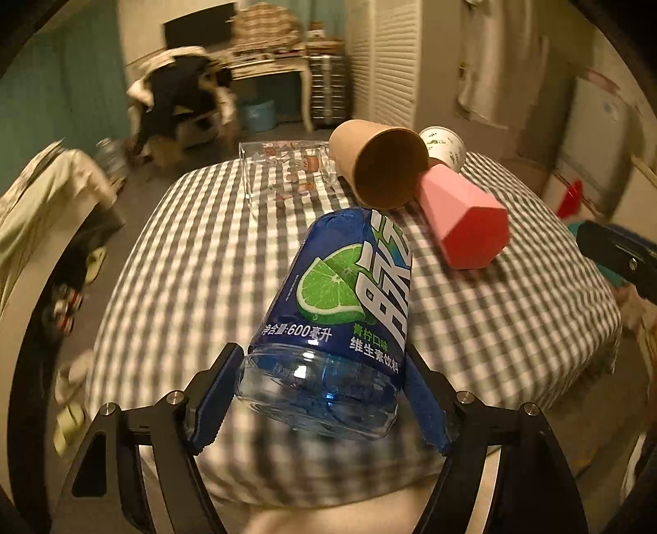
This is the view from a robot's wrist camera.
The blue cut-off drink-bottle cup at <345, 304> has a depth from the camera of 3.7 inches.
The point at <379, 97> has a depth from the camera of 51.2 inches.
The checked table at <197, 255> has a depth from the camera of 8.3 inches.
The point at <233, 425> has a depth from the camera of 4.8 inches.
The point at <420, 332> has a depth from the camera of 6.1 inches.
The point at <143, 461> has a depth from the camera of 4.0 inches.
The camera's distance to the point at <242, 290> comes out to 7.3 inches.
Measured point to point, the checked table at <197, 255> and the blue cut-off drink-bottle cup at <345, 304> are 6.7 inches apart.
